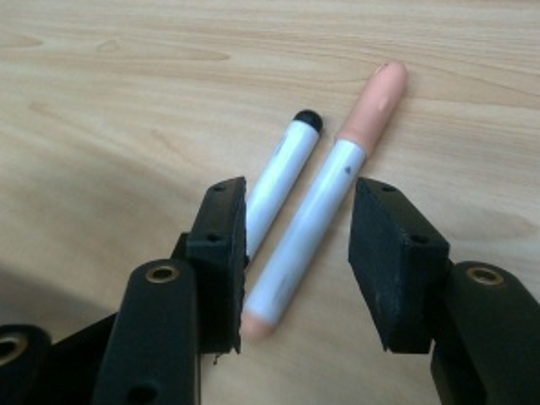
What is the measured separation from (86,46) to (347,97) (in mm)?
202

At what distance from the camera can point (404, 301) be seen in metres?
0.08

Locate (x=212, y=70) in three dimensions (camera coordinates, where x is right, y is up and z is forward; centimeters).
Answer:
(-3.4, 7.8, 23.1)

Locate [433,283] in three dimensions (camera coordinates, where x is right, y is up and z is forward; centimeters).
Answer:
(3.1, -1.5, 7.6)

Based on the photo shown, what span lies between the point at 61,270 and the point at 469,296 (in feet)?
0.67

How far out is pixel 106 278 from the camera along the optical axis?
19.7cm

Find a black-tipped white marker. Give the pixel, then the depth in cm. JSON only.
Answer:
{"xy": [285, 172], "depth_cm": 17.5}

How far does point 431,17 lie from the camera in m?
0.20

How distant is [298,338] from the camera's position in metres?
0.16

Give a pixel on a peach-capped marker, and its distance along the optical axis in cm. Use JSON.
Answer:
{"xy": [340, 172], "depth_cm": 16.4}

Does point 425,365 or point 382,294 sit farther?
point 425,365

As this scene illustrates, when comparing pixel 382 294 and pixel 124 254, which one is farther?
pixel 124 254

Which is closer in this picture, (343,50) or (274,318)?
(274,318)

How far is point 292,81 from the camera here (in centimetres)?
20.9

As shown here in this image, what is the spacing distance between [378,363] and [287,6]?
7.77 inches

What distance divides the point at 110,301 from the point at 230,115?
0.370 ft

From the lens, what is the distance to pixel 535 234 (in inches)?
5.75

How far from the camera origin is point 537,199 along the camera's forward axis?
0.15 metres

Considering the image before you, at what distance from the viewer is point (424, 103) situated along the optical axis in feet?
0.59
